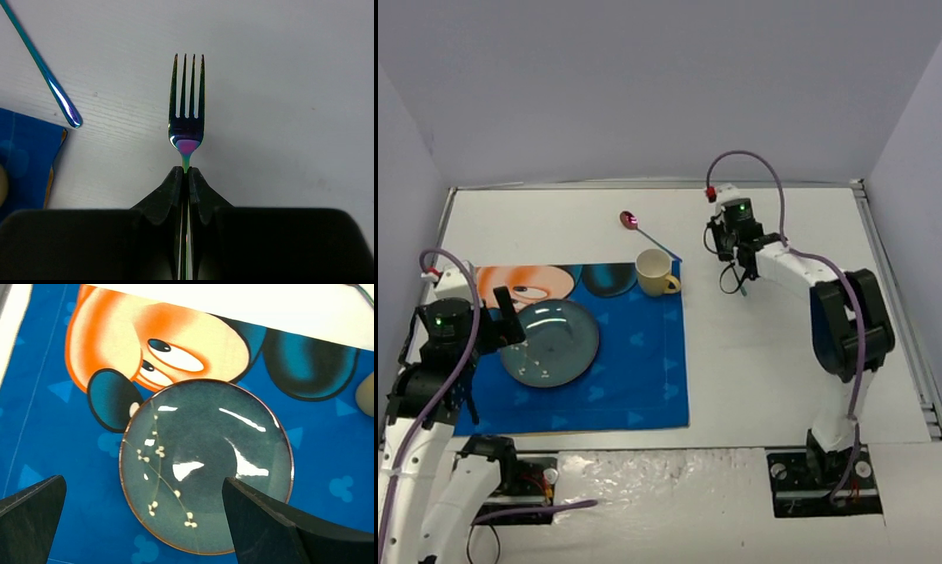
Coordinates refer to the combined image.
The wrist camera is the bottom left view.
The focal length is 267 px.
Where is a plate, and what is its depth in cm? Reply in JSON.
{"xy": [206, 464], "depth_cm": 34.0}
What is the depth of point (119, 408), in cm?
34.6
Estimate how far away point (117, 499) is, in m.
0.329
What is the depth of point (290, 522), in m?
0.082
